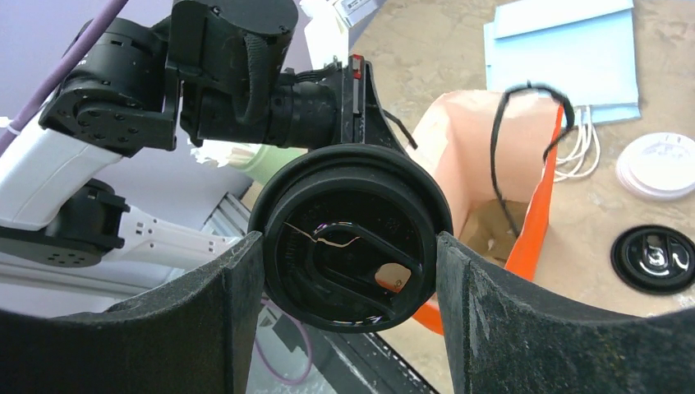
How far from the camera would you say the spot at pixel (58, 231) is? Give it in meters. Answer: 0.376 m
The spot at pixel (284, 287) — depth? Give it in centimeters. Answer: 15.1 cm
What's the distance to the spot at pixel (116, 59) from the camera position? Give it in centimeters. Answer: 23.2 cm
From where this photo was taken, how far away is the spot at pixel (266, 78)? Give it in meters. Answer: 0.234 m
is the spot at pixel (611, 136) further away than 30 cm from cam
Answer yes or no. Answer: Yes
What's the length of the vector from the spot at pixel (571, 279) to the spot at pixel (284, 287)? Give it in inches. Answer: 18.6 in
